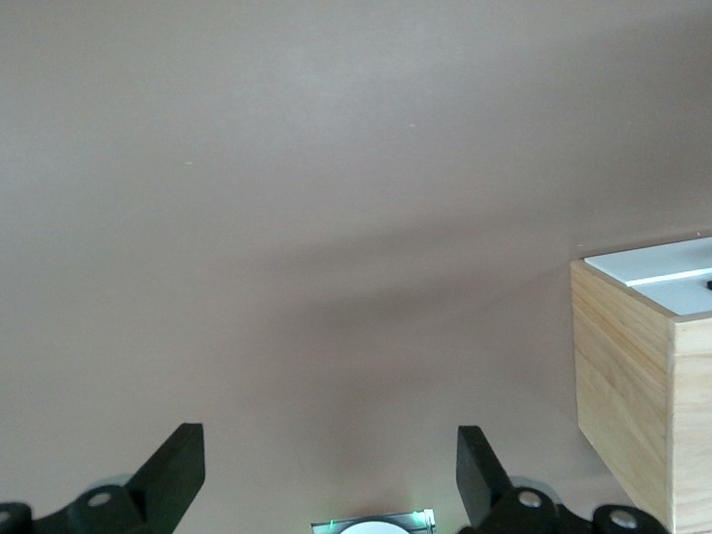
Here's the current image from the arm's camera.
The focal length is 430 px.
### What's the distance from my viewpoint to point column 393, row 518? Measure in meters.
0.684 m.

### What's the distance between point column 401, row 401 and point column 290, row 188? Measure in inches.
13.2 in.

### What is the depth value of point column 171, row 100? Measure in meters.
0.511 m.

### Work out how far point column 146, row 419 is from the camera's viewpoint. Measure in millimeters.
641 mm.

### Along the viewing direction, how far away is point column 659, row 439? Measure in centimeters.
41.9 cm.

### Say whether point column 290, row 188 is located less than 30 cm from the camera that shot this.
Nope.

